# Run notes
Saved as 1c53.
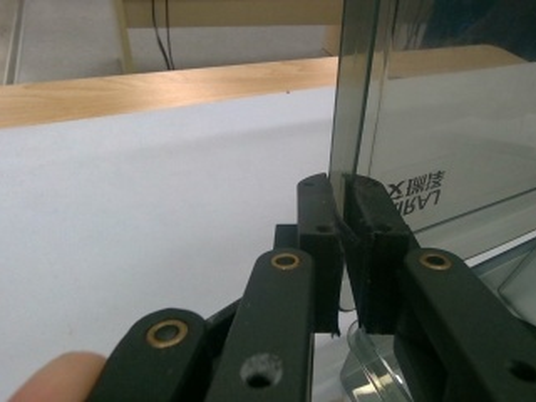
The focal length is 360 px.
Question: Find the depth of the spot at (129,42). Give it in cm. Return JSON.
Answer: {"result_cm": 138.1}

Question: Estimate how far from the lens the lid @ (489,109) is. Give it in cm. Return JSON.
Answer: {"result_cm": 12.2}

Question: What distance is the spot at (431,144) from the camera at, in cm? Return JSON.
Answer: {"result_cm": 11.4}

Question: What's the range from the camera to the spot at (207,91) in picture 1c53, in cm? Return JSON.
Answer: {"result_cm": 33.4}

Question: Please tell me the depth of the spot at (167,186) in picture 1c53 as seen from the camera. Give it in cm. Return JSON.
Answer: {"result_cm": 20.7}

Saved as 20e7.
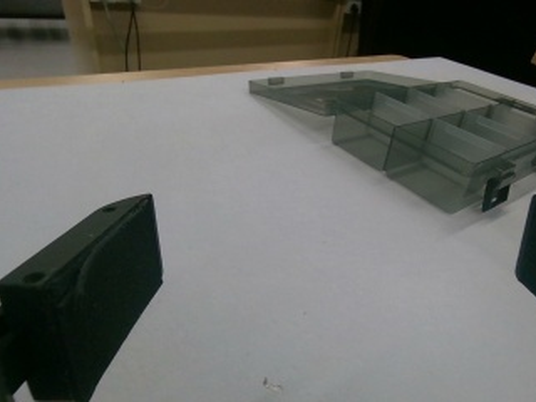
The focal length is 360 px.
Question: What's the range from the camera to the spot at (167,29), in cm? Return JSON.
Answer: {"result_cm": 148.3}

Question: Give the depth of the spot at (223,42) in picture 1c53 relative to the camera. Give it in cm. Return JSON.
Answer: {"result_cm": 206.0}

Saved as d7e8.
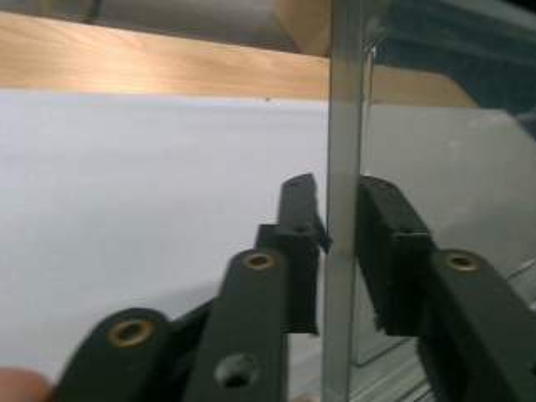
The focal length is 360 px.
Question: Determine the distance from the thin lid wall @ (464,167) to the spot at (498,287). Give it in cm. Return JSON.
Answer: {"result_cm": 12.0}

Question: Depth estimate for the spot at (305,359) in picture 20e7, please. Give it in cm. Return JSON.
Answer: {"result_cm": 14.7}

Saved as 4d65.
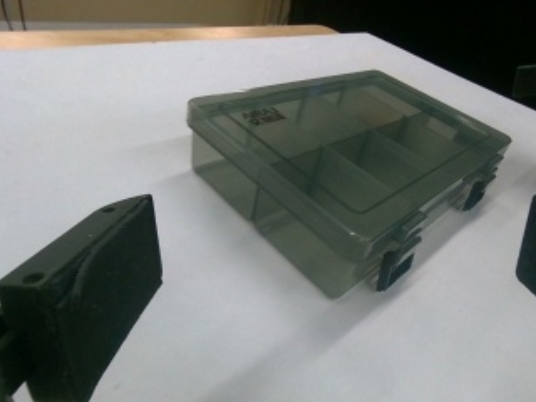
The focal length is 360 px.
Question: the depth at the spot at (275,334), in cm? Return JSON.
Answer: {"result_cm": 15.9}

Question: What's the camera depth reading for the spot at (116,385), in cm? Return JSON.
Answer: {"result_cm": 13.5}

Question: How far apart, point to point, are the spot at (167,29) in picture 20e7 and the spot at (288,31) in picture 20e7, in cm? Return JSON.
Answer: {"result_cm": 59.3}

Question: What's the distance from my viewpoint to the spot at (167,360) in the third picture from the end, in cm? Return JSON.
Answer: {"result_cm": 14.4}

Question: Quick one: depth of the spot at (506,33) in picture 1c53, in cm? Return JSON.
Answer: {"result_cm": 10.7}

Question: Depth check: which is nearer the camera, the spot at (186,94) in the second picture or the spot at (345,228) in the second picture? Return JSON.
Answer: {"result": "spot at (345,228) in the second picture"}

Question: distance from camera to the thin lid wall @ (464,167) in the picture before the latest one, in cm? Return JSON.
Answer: {"result_cm": 16.4}

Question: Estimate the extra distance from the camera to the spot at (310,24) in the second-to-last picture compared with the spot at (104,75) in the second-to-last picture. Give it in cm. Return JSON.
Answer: {"result_cm": 152.8}

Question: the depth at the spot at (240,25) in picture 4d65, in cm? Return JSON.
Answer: {"result_cm": 177.7}

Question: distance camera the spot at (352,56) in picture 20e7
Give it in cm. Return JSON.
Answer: {"result_cm": 196.9}

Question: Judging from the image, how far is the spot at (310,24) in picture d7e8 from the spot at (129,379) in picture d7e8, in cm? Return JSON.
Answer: {"result_cm": 196.5}

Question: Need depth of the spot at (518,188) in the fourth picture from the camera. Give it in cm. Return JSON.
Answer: {"result_cm": 29.9}

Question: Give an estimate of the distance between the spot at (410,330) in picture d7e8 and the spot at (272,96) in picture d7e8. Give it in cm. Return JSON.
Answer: {"result_cm": 27.1}

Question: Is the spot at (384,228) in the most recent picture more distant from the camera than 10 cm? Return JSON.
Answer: {"result": true}

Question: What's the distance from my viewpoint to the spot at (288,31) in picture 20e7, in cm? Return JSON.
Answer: {"result_cm": 176.1}

